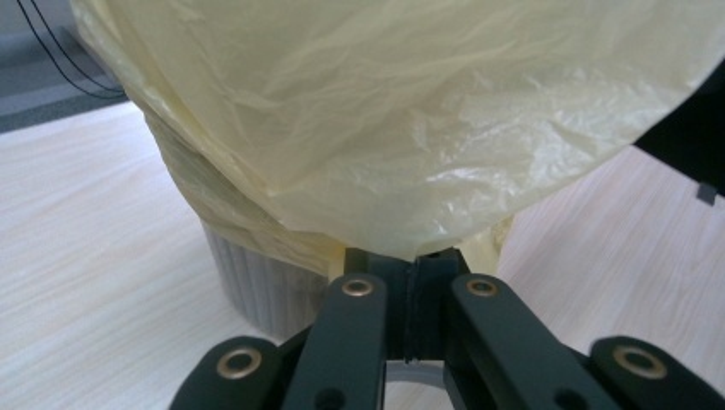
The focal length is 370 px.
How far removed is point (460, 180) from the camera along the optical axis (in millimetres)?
89

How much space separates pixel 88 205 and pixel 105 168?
45mm

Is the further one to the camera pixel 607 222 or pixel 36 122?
pixel 36 122

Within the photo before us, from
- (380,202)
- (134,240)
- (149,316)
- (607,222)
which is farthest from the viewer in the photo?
(607,222)

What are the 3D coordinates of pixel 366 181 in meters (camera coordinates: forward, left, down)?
(0.092, -0.001, -0.006)

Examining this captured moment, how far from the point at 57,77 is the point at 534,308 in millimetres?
1712

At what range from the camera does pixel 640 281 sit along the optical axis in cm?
37.0

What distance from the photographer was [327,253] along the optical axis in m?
0.121

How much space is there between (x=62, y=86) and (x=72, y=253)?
1.426m

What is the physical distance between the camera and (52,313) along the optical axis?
24.9 centimetres

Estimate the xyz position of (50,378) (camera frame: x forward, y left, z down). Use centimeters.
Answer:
(22.5, 19.1, 10.6)

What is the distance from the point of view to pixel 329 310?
0.219 ft

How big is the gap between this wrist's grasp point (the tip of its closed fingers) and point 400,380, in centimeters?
19.2

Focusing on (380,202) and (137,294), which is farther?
(137,294)

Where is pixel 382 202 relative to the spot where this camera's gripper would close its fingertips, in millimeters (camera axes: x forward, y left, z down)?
(-22, 5, -8)

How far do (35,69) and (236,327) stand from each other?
1.653m

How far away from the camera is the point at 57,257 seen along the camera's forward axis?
274mm

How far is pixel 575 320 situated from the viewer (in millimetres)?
324

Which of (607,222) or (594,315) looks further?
(607,222)

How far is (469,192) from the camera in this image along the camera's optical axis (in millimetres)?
89

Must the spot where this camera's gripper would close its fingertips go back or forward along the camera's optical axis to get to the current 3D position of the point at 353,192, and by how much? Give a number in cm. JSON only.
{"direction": "back", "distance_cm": 2.1}

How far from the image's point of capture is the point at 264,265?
0.660 feet

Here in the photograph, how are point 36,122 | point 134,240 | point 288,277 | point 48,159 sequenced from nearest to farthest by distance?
point 288,277, point 134,240, point 48,159, point 36,122

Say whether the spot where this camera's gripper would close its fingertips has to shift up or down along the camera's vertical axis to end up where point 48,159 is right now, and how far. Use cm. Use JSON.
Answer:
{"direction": "up", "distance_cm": 4.8}

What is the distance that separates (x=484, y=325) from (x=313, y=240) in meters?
0.065

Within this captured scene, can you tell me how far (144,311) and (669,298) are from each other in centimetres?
46.6

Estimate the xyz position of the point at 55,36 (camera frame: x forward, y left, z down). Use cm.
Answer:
(139.2, 116.2, -63.7)
